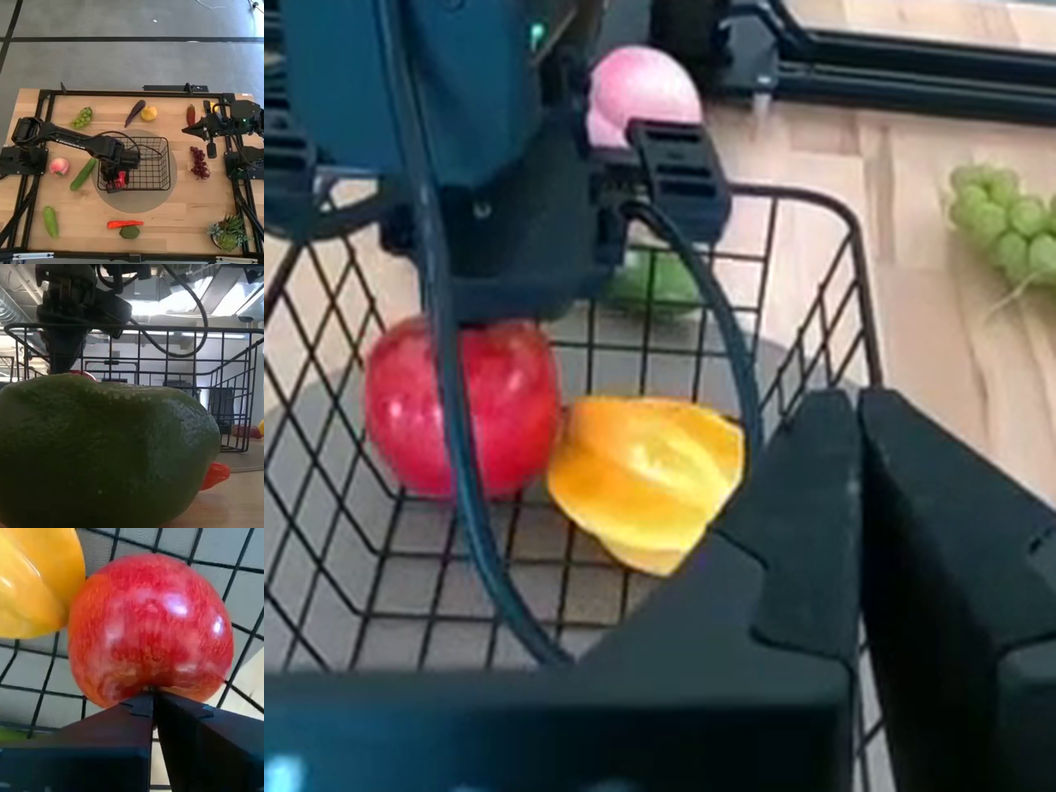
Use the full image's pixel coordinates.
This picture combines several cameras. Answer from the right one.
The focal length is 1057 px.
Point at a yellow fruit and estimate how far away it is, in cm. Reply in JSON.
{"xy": [645, 476], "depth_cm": 42.2}
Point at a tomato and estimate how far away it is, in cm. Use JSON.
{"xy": [511, 394], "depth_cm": 39.2}
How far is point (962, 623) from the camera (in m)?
0.069
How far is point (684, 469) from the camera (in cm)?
42.0
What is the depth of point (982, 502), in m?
0.080
